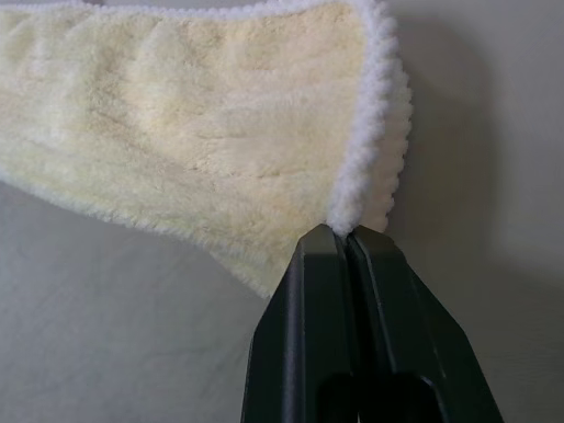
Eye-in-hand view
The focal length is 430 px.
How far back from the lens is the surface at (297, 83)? Its depth is about 131 mm.
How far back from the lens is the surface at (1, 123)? Its depth is about 206 mm.
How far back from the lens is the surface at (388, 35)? Its depth is about 108 mm.
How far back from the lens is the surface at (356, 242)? Its depth is about 81 mm.
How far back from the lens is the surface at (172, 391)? Its depth is about 128 mm.
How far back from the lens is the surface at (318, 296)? Its depth is about 66 mm.
